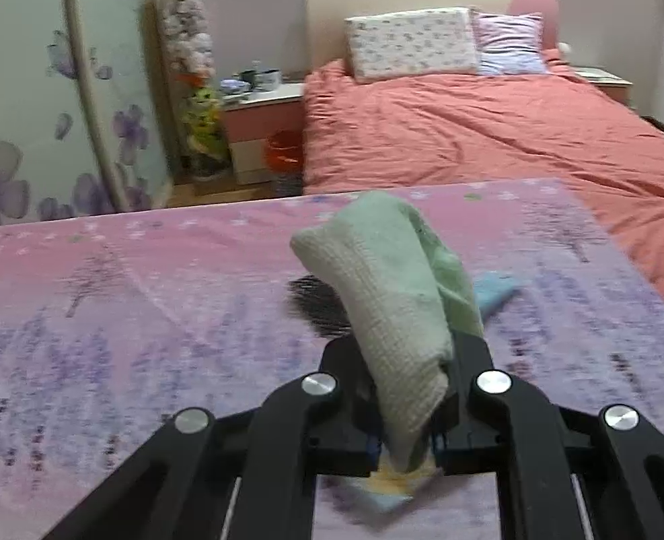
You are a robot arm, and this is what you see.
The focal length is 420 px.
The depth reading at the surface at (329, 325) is 0.36 m.
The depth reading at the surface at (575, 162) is 1.08 m.
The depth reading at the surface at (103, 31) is 1.36 m.
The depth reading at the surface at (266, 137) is 2.01 m.
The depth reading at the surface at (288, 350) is 0.35 m.
